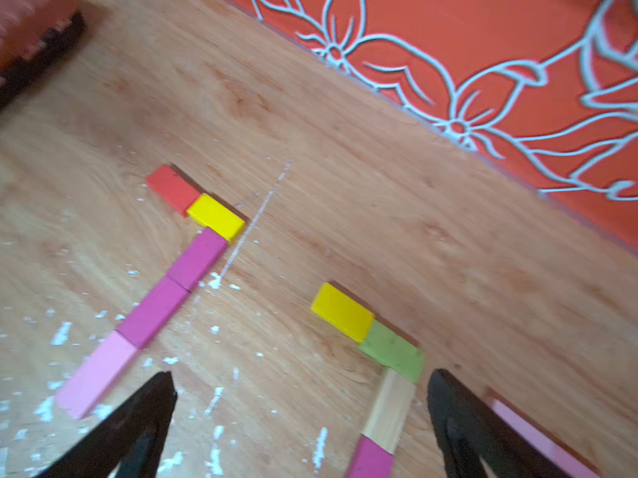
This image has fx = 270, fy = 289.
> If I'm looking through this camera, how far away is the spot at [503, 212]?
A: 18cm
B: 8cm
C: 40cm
C
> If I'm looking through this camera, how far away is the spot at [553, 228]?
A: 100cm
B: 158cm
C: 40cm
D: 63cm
C
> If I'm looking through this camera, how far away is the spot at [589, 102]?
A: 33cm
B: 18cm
A
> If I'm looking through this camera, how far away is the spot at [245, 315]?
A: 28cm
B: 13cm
A
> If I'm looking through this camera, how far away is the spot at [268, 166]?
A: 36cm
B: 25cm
A
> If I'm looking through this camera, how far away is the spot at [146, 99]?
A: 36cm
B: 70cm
A
